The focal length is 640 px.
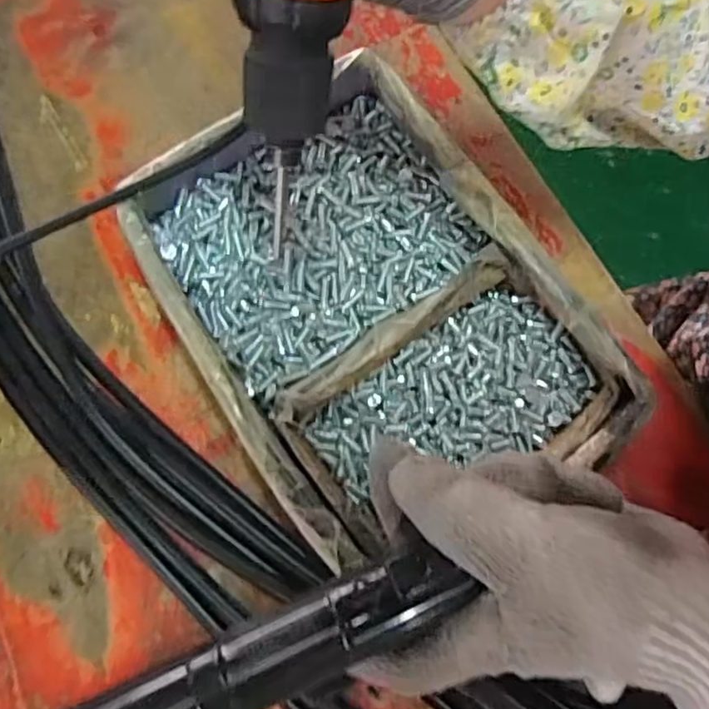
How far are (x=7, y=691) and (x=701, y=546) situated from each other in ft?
1.06

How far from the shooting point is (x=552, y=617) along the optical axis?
225mm

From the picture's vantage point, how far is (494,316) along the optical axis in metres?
0.35

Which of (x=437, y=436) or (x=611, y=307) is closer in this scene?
(x=437, y=436)

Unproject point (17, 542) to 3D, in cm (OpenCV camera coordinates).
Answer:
(-17.6, 9.8, 34.8)

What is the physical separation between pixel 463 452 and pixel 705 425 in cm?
14.1

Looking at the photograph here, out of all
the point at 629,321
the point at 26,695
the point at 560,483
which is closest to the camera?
the point at 560,483

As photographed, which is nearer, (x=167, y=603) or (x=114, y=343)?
(x=167, y=603)

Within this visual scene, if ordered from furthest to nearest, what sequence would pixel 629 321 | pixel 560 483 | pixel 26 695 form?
pixel 629 321 → pixel 26 695 → pixel 560 483

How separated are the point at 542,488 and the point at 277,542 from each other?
15.1 cm

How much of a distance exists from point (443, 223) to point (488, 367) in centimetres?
9.0

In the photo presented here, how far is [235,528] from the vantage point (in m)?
0.34

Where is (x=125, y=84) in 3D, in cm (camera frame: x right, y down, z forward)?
(-15.4, -18.2, 42.7)

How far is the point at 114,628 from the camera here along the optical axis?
0.34 metres

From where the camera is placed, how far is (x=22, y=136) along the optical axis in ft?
1.35

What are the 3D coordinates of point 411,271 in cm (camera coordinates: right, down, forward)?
(3.2, -4.6, 35.5)

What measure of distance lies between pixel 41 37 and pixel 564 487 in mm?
441

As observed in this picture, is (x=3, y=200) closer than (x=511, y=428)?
No

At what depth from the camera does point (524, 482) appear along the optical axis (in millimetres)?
248

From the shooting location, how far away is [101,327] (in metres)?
0.38

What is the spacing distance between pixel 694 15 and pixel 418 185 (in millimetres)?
157

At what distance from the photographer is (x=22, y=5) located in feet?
1.44

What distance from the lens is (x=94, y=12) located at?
444mm
